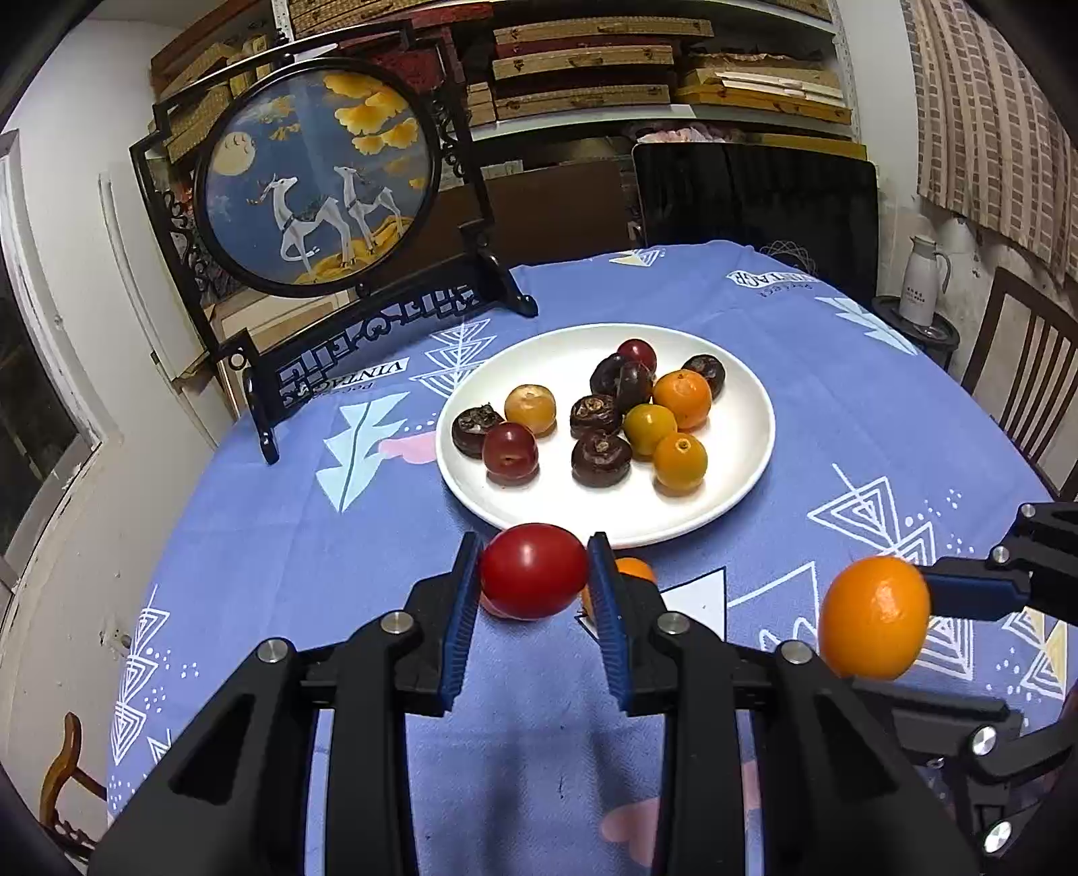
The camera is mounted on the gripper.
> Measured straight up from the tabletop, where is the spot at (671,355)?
0.016 meters.
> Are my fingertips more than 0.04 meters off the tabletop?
Yes.
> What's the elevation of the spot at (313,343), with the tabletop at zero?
0.068 meters.
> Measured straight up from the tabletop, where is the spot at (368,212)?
0.189 meters.
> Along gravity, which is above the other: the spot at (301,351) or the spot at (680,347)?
The spot at (301,351).
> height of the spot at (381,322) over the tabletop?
0.049 meters.
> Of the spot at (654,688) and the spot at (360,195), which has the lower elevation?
The spot at (654,688).
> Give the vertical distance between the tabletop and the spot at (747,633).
0.000 meters.
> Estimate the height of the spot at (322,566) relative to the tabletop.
0.000 meters.
